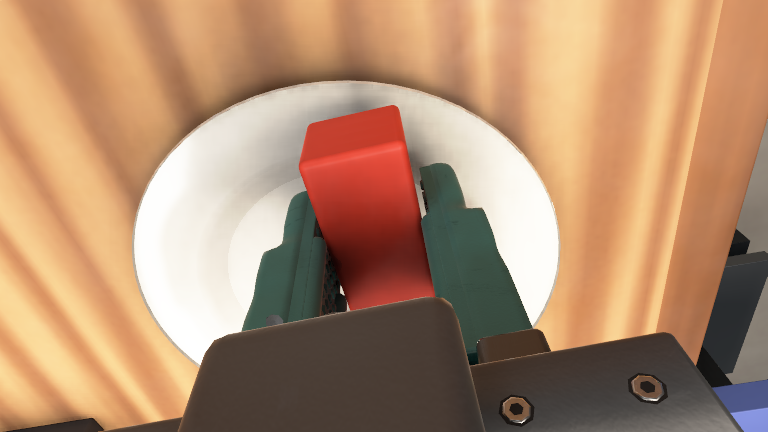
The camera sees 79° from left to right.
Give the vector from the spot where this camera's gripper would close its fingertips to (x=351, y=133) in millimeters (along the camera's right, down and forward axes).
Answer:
(-7, -21, -33)

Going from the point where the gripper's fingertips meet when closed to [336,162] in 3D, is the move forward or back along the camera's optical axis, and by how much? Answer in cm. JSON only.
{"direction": "back", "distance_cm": 4.2}

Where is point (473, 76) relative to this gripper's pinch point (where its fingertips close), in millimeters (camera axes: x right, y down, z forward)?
(34, -48, 8)

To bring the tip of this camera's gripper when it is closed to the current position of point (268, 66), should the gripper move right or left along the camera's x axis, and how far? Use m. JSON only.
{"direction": "left", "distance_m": 0.038}

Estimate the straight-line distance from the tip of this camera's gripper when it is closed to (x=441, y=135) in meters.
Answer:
0.04

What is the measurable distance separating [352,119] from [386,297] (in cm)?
5.4

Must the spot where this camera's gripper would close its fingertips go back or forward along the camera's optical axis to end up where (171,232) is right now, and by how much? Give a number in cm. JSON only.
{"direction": "forward", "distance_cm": 2.5}

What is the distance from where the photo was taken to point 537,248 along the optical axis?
0.20m

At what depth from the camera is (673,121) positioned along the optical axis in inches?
7.06

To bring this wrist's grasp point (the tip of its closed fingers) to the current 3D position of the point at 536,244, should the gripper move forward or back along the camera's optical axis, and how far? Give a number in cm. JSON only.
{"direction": "forward", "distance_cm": 3.6}

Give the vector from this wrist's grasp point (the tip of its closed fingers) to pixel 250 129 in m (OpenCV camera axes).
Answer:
(-0.044, -0.029, 0.003)

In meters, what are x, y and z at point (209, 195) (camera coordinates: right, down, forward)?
(-0.066, -0.008, 0.175)

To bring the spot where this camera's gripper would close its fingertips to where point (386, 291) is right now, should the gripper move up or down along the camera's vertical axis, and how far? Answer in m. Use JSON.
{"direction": "down", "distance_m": 0.024}

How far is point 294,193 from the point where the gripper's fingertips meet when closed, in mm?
43

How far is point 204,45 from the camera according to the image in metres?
0.16

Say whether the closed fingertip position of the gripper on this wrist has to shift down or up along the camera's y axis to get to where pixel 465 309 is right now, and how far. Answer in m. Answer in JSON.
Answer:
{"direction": "down", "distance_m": 0.020}

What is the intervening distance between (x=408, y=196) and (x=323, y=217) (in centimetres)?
2.3

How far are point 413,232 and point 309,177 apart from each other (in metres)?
0.03

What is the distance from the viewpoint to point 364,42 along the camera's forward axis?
158mm

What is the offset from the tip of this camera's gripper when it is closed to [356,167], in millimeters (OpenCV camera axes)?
(-5, -11, -41)
